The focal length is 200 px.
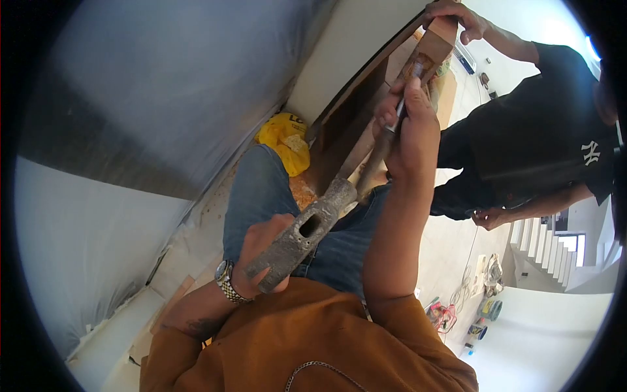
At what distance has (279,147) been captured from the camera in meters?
1.014

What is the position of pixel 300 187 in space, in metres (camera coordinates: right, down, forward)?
(-0.112, -0.037, 1.067)

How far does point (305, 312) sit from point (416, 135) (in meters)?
0.279

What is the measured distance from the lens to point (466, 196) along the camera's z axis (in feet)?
2.003

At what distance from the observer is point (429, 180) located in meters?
0.215

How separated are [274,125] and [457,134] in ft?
2.810

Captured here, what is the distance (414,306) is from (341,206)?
9.84 inches

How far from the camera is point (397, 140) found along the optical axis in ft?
0.723

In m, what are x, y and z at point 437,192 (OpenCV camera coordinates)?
(0.488, -0.007, 0.742)

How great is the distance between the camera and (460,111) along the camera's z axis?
1.829 metres

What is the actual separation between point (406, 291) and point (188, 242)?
0.974 metres

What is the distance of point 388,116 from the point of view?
208 millimetres

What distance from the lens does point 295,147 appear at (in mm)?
1022

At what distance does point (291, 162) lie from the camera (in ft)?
3.385

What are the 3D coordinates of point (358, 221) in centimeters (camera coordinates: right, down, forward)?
(10.1, 7.3, 53.8)

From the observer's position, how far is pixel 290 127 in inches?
40.98
